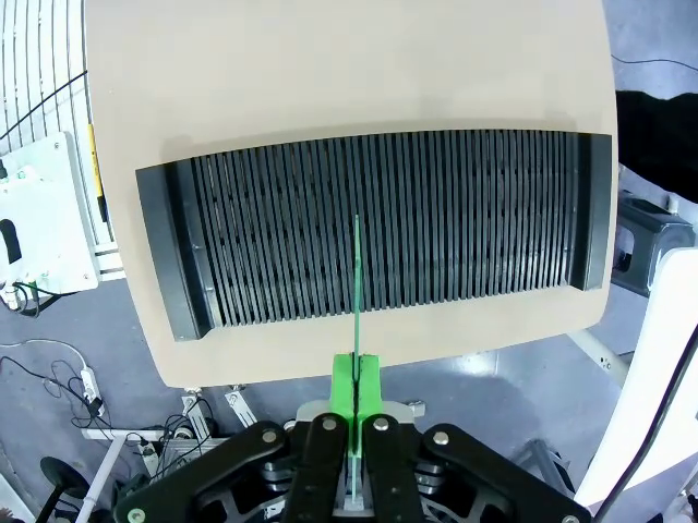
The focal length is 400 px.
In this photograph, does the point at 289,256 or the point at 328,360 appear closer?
the point at 289,256

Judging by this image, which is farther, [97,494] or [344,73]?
[97,494]

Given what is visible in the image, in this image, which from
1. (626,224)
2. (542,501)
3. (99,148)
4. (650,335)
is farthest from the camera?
(626,224)

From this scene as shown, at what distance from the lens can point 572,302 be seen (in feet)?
1.488

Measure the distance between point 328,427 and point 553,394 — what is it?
1.947 m

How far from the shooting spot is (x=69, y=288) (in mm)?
514

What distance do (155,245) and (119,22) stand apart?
248 millimetres

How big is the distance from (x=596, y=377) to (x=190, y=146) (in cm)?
204.7

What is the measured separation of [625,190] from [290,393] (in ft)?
5.319

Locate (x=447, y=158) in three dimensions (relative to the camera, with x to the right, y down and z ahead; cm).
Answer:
(9.5, -11.0, 36.1)

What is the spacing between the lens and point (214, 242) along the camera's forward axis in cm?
37.2

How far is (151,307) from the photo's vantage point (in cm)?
41.1

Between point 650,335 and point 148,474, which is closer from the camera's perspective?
point 650,335

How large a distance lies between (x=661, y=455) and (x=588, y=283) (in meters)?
0.693

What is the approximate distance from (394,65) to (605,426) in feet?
7.740

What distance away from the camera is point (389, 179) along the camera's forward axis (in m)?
0.364

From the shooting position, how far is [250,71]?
33.7 centimetres

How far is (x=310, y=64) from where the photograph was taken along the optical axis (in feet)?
1.115

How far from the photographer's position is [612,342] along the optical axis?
1.574 m

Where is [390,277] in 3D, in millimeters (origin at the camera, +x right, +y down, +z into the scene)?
(42, 6, 398)

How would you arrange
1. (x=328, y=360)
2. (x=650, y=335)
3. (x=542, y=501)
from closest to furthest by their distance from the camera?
1. (x=542, y=501)
2. (x=328, y=360)
3. (x=650, y=335)

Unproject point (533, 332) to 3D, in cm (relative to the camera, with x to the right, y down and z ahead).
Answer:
(23.7, 7.9, 46.2)

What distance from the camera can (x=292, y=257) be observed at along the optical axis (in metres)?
0.383
